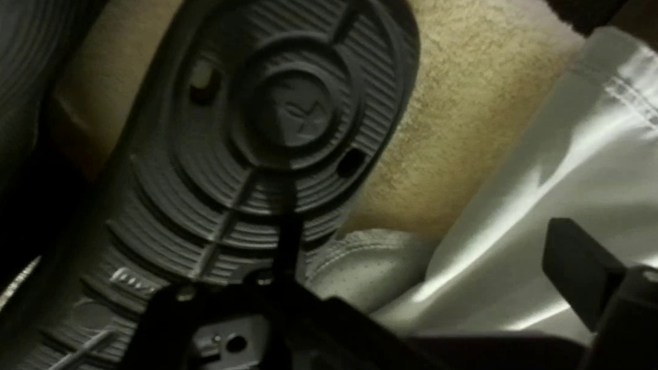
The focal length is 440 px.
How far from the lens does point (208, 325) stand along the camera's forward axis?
10.6cm

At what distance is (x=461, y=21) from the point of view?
16.5 centimetres

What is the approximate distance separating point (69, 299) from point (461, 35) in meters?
0.168

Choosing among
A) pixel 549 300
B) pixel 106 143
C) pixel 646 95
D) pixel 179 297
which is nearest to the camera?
pixel 179 297

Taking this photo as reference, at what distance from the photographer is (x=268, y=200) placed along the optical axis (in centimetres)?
15.3

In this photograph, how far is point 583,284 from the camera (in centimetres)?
13.3

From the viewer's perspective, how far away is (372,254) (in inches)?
7.26

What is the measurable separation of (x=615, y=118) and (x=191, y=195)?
0.460 feet

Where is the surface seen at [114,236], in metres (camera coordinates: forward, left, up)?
(0.147, 0.070, -0.017)

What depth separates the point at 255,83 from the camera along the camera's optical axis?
13.9 cm

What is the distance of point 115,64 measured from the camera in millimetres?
200

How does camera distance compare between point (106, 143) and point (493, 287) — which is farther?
point (106, 143)

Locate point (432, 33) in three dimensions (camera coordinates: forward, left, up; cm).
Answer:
(17.0, -4.0, 5.8)

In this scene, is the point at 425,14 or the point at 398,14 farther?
the point at 425,14

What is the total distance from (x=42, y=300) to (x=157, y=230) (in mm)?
50

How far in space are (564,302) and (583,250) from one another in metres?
0.037

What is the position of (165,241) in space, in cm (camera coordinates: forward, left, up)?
(15.0, 5.4, -1.9)

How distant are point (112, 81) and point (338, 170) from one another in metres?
0.118

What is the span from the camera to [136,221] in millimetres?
146

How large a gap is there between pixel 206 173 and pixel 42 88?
6.8 centimetres

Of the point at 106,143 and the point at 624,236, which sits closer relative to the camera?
the point at 624,236

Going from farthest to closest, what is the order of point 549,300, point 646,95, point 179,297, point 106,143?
point 106,143 > point 549,300 > point 646,95 > point 179,297

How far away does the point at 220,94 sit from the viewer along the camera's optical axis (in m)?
0.138
